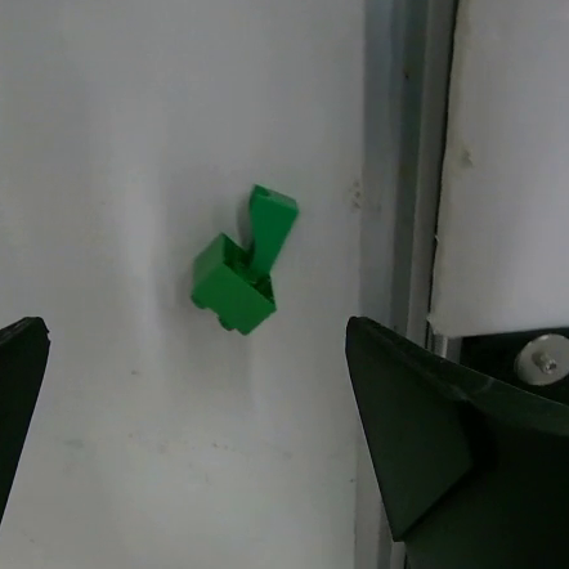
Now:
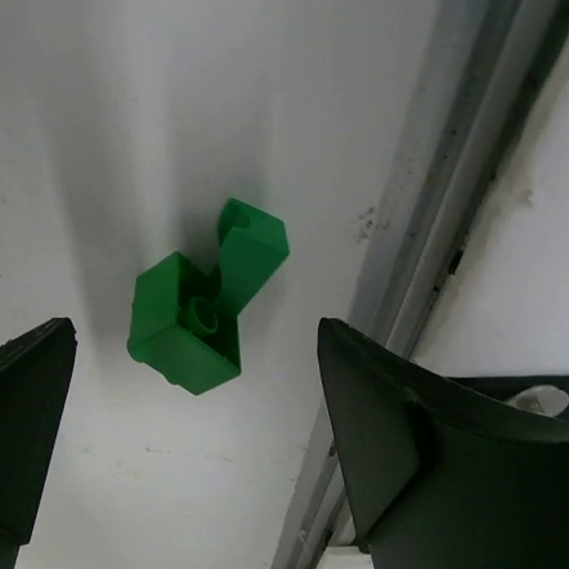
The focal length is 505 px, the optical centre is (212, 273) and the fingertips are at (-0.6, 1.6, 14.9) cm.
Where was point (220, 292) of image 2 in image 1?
[255, 255]
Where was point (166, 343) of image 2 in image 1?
[218, 281]
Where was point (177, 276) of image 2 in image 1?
[222, 242]
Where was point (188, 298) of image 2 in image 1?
[232, 260]
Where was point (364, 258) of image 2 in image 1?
[361, 223]
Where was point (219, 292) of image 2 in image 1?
[254, 256]
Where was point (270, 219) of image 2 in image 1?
[285, 197]
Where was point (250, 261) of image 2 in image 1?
[273, 221]
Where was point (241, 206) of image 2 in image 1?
[262, 188]
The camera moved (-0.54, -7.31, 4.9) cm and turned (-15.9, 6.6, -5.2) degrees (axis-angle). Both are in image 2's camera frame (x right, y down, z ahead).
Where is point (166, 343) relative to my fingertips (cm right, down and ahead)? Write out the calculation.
Same point in image 1: (218, 281)
Lens distortion: small
With the camera's turn undone = (218, 281) rotated by (15.9, -6.6, 5.2) degrees = (164, 135)
Disparity in y = 135 - 343 = -208 px
Pixels from centre = 135 - 273 = -138 px
Depth = (focal length * move down - pixels from centre * move ahead) / disparity = (505 * (-7.31) - (-138) * 4.9) / (-208) = (-3691.55 - (-676.2)) / (-208) = -3015.35 / (-208) = 14.5 cm
Right of the camera = (x - centre x) * depth / focal length = (166 - 212) * 14.5 / 505 = -1.3 cm
Down from the camera = (y - centre y) * depth / focal length = (343 - 273) * 14.5 / 505 = 2.0 cm
Offset = (right, down, depth) - fingertips = (-1.3, 2.0, 14.5) - (-0.6, 1.6, 14.9) = (-0.7, 0.4, -0.4) cm
Between the fingers? yes
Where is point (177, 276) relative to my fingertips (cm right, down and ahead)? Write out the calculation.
Same point in image 1: (222, 242)
Lens distortion: small
With the camera's turn undone = (222, 242) rotated by (15.9, -6.6, 5.2) degrees = (172, 93)
Disparity in y = 93 - 276 = -183 px
Pixels from centre = 93 - 273 = -180 px
Depth = (focal length * move down - pixels from centre * move ahead) / disparity = (505 * (-7.31) - (-180) * 4.9) / (-183) = (-3691.55 - (-882)) / (-183) = -2809.55 / (-183) = 15.4 cm
Right of the camera = (x - centre x) * depth / focal length = (177 - 212) * 15.4 / 505 = -1.1 cm
Down from the camera = (y - centre y) * depth / focal length = (276 - 273) * 15.4 / 505 = 0.1 cm
Offset = (right, down, depth) - fingertips = (-1.1, 0.1, 15.4) - (-0.6, 1.6, 14.9) = (-0.5, -1.5, 0.5) cm
Between the fingers? maybe
